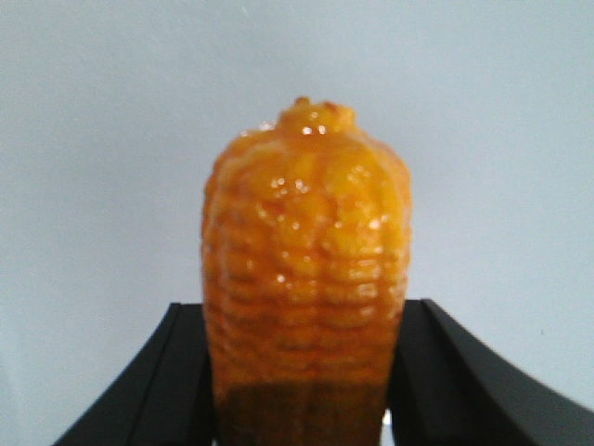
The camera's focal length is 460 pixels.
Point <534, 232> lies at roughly 8.0 inches from the camera.
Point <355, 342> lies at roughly 3.3 inches from the camera.
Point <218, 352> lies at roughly 3.5 inches from the camera.
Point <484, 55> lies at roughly 7.8 inches from the camera.
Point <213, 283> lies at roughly 3.4 inches from the camera.
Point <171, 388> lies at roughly 3.2 inches from the camera.
